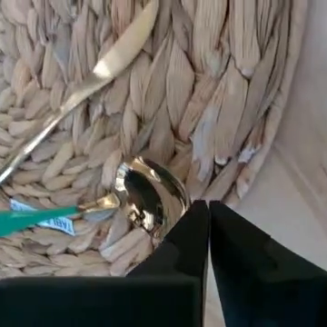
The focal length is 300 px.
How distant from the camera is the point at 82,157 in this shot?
172 mm

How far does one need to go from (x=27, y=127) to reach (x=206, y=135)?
122mm

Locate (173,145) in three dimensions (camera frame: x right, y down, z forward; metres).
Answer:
(0.005, -0.008, 0.139)

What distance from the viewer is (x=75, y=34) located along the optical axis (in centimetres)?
15.4

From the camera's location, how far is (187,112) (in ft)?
0.430

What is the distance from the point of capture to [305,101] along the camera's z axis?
11.6 centimetres

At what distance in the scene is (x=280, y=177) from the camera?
0.420ft

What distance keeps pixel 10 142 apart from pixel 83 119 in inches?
2.75

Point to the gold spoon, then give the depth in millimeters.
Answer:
(152,194), 146 millimeters

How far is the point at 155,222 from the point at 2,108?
0.130 m

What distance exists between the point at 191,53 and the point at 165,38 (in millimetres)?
14

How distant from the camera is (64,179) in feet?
0.607

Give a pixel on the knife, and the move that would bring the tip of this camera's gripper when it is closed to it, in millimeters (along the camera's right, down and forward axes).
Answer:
[81,95], offset (-60, -55, 51)

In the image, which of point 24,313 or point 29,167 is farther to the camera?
point 29,167

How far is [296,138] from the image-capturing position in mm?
121

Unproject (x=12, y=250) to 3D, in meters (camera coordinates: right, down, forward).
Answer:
(-0.118, 0.068, 0.236)

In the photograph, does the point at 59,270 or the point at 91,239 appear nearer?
the point at 91,239

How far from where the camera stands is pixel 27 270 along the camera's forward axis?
0.768ft

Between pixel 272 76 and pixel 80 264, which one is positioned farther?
pixel 80 264
